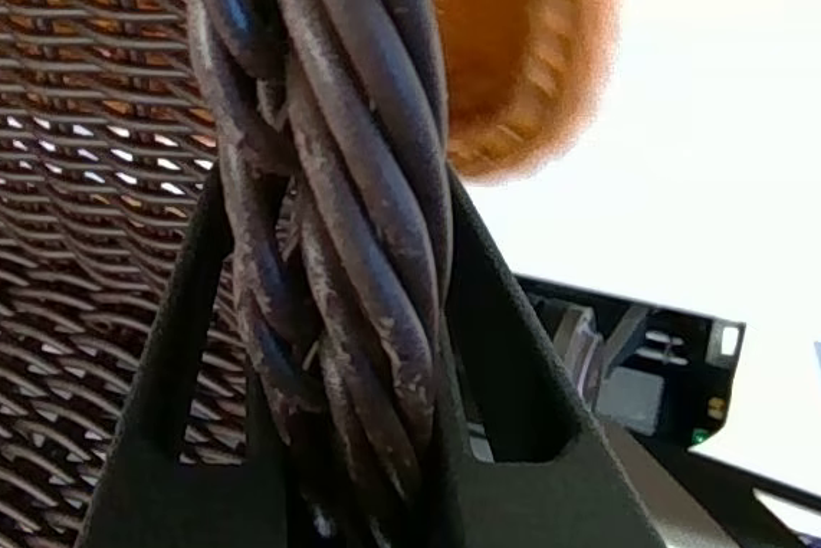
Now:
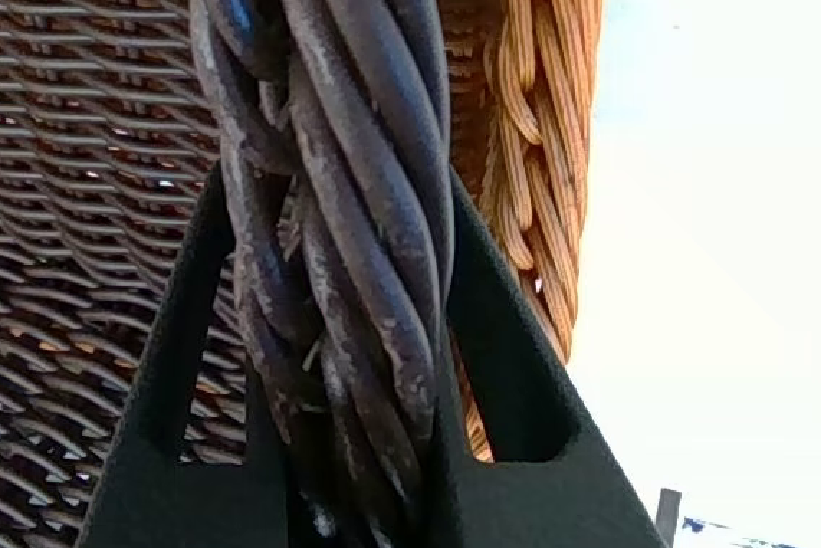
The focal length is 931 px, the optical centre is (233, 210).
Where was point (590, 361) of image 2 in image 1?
[596, 209]
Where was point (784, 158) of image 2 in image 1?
out of view
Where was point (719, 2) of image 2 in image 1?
out of view
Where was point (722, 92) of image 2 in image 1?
out of view
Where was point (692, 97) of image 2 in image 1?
out of view
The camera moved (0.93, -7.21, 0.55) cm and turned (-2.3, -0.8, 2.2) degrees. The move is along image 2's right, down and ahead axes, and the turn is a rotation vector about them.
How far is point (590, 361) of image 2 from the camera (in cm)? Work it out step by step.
In image 1: (596, 209)
Lens distortion: small
Corrected for the turn = (596, 209) rotated by (2.3, 0.8, -2.2) degrees = (610, 157)
Parallax in y = 157 - 361 = -204 px
Pixels from centre = 157 - 210 = -53 px
Depth = (focal length × move down - pixels from centre × move ahead) / parallax = (931 × (-7.21) - (-53) × 0.55) / (-204) = (-6712.51 - (-29.15)) / (-204) = -6683.36 / (-204) = 32.8 cm
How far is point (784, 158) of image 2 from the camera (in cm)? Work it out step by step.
In image 1: out of view, so can't triangulate
Depth by eye ≈ 26.8 cm
